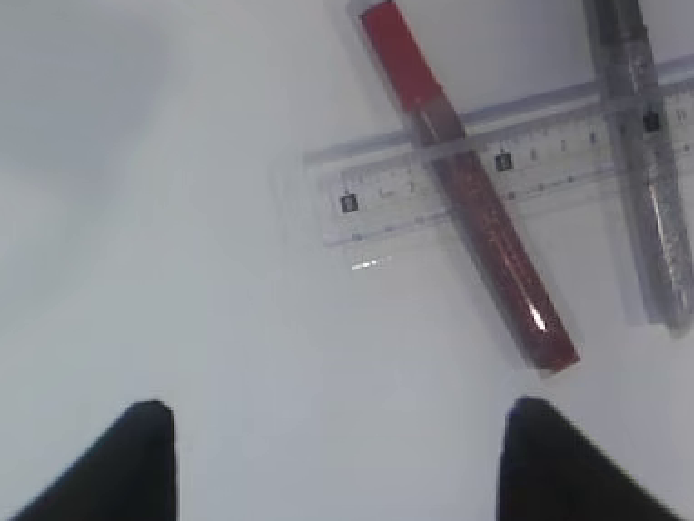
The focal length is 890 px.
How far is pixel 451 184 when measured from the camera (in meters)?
0.274

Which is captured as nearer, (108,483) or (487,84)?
(108,483)

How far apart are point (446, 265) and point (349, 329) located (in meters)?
0.037

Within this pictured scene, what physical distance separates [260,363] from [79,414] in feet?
0.183

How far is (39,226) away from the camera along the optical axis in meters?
0.259

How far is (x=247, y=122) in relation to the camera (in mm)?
268

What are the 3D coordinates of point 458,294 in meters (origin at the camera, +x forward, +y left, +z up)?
(0.287, -0.036, -0.011)

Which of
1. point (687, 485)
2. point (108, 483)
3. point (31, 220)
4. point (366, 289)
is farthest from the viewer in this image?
point (687, 485)

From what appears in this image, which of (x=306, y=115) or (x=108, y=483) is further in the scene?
(x=306, y=115)

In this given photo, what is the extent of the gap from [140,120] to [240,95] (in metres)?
0.031

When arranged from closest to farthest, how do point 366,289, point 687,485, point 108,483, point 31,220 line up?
point 108,483 → point 31,220 → point 366,289 → point 687,485

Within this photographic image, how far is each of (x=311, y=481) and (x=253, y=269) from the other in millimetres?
70

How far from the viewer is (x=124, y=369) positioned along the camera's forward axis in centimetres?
26.9

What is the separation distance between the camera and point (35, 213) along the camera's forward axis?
25.8cm

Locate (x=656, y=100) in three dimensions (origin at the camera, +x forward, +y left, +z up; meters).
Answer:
(0.281, -0.097, 0.050)

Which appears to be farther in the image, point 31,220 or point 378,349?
point 378,349

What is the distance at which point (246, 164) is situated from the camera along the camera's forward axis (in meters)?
0.269

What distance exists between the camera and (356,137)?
10.81 inches

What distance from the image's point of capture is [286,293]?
0.276 m

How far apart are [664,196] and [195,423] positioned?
0.538 ft

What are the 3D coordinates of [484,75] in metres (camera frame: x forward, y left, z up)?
(0.280, -0.043, 0.058)

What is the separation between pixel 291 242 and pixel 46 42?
9.2 cm

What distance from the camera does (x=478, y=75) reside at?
0.280 m
